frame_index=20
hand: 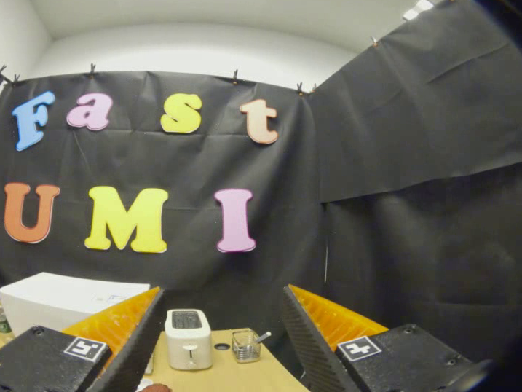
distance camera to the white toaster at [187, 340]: 19 inches
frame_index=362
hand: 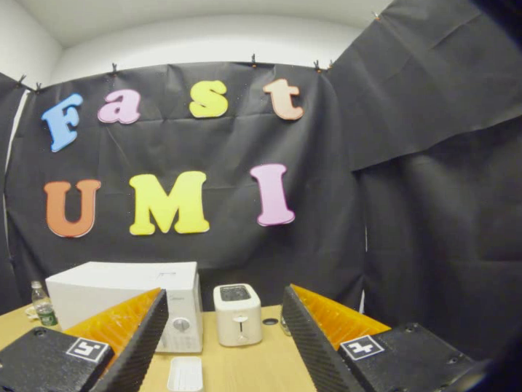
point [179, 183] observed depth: 40 inches
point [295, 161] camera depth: 43 inches
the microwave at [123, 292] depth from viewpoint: 18 inches
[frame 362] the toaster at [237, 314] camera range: 22 inches
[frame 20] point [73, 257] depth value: 28 inches
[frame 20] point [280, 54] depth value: 62 inches
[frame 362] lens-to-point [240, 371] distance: 17 inches
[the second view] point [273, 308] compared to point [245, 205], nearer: point [273, 308]
